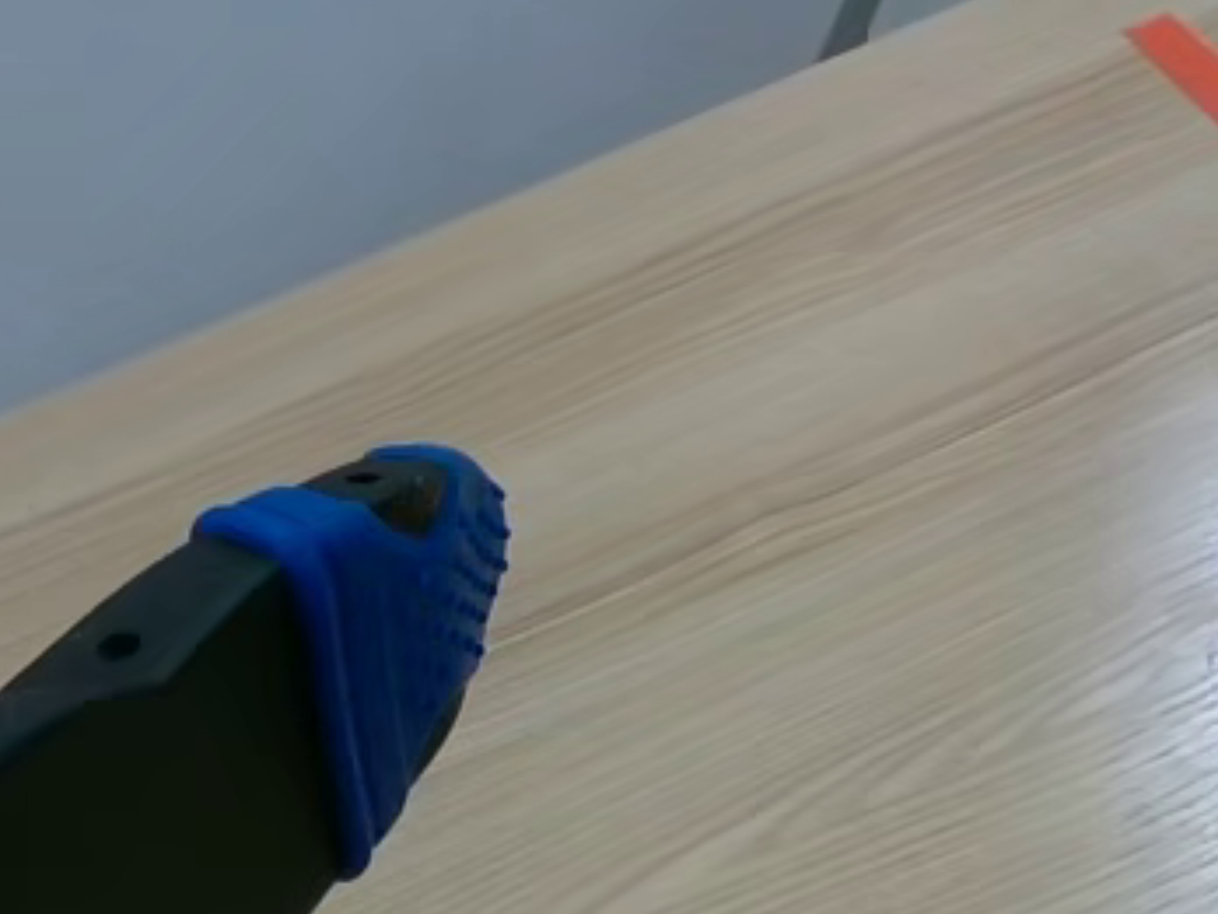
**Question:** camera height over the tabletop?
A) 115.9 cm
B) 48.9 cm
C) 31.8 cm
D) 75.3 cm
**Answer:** C

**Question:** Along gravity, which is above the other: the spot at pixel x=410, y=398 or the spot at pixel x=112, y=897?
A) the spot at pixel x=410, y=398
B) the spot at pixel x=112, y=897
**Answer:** B

